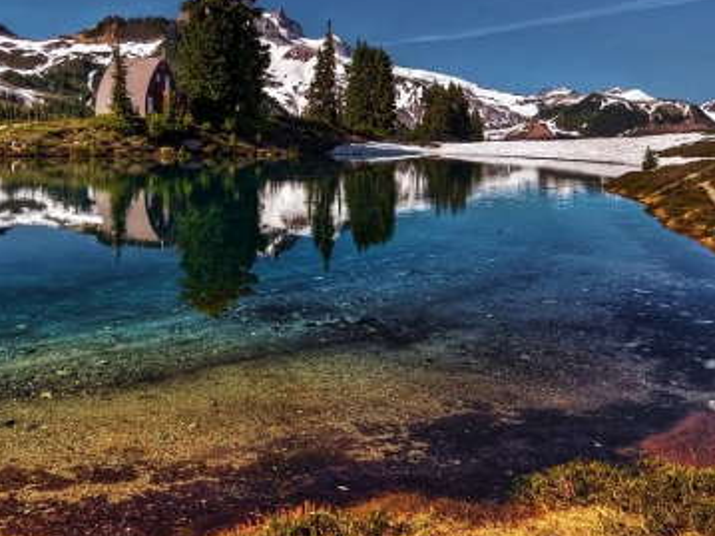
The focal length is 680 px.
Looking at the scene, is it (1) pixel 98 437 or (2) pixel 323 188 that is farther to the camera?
(2) pixel 323 188

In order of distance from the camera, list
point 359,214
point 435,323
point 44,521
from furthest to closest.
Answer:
point 359,214, point 435,323, point 44,521

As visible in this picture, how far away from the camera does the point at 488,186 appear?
77801 mm

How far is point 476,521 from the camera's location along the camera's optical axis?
32.5 ft

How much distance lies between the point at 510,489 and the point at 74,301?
1649 cm

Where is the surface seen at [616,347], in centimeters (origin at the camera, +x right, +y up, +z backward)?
(703, -222, -1953)

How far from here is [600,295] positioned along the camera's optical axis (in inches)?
1028

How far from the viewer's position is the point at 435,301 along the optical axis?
79.8ft

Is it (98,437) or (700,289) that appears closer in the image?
(98,437)

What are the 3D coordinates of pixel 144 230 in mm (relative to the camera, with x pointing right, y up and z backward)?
(-12229, 2151, -37961)

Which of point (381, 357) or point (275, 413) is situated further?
point (381, 357)

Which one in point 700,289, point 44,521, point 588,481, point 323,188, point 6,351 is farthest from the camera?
point 323,188

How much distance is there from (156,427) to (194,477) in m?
2.15

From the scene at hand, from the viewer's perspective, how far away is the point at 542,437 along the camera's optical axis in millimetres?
13242

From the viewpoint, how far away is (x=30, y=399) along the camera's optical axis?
13.5m

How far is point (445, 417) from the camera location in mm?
13996

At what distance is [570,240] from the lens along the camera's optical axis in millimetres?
40201

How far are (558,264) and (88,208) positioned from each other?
3178cm

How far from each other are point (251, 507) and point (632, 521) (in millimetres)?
5274

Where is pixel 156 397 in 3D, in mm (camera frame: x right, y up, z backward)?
(-4318, -2778, -14121)

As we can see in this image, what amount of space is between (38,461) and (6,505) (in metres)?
1.42

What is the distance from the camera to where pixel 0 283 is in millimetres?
24055

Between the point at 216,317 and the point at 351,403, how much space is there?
7.88 meters
